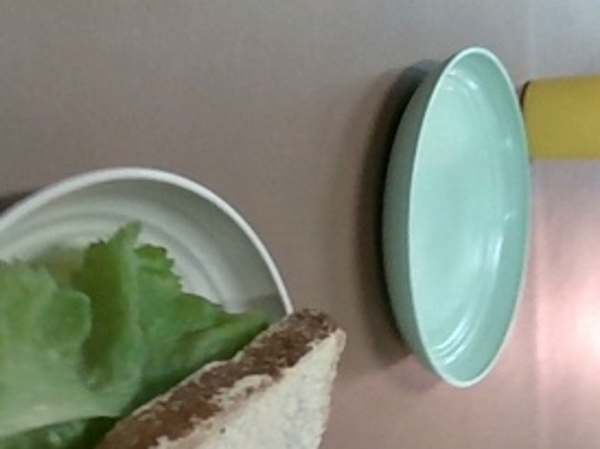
Question: If you stretched a string from the spot at pixel (533,447) straight to the spot at pixel (474,167), how long would it be, in m?
Answer: 0.300 m

Question: If you stretched a string from the spot at pixel (281,25) straight to the spot at pixel (66,130), how long would it be, in m?
Answer: 0.135 m

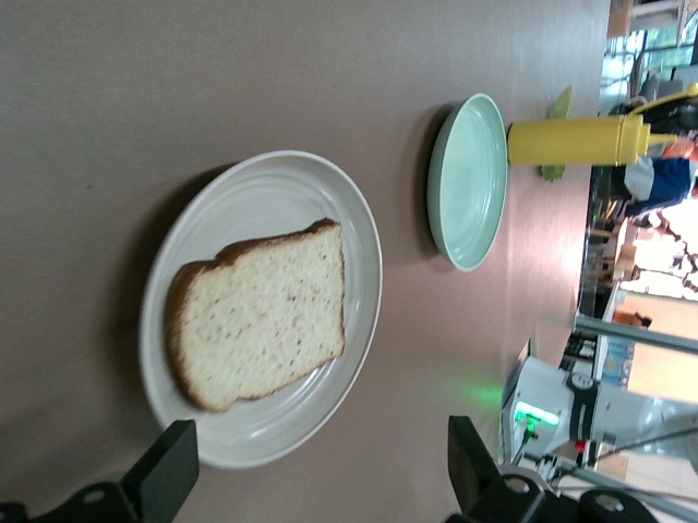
Question: If you stretched a string from the spot at pixel (280,288) straight to the plate at (262,185), how long would it be, in m?
Answer: 0.065 m

Question: If you stretched a string from the spot at pixel (590,55) straight to the spot at pixel (404,301), how long would it be, in m?
Answer: 0.981 m

